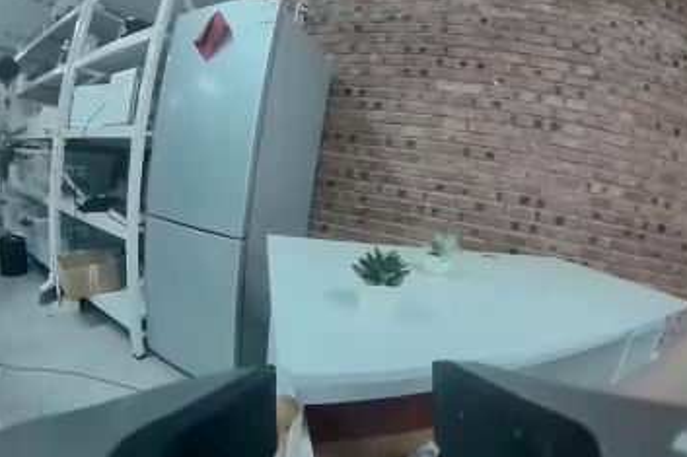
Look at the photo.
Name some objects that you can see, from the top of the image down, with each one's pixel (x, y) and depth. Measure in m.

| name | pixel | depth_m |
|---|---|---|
| white box | [96, 105] | 1.183 |
| small potted plant | [438, 257] | 0.591 |
| small potted plant | [382, 275] | 0.355 |
| cardboard box | [82, 275] | 1.124 |

